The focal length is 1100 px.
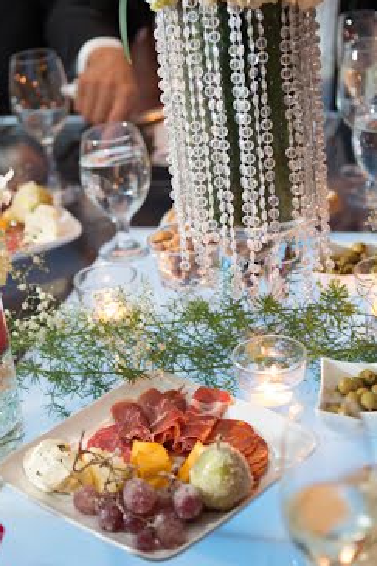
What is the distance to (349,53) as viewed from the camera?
2.20 meters

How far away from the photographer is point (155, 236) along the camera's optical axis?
6.30 ft

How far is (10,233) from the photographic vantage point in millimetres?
2050

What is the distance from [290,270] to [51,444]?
1.70ft

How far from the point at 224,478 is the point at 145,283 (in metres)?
0.58

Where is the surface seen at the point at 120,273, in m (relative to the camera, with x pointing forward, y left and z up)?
(1.89, 0.12, 0.02)

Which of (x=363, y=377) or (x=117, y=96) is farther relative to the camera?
(x=117, y=96)

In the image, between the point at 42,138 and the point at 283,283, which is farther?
the point at 42,138

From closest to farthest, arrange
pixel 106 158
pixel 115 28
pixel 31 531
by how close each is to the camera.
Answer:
pixel 31 531
pixel 106 158
pixel 115 28

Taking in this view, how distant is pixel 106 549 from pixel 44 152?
4.69ft

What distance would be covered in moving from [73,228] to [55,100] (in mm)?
403

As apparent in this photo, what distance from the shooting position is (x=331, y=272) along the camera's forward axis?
177 cm

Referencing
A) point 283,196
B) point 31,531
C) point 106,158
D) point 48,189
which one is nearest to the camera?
point 31,531

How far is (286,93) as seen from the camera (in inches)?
61.5

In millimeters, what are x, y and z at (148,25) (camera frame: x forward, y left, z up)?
(3628, 134, 860)

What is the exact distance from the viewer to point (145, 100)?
13.8ft

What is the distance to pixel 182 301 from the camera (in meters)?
1.75

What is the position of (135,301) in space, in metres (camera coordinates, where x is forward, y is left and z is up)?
(1.76, 0.08, -0.03)

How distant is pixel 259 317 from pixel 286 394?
17cm

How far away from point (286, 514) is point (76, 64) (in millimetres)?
2247

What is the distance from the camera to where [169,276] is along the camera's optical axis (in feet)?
6.06

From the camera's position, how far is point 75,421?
4.84 feet

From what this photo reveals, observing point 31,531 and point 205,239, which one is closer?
point 31,531
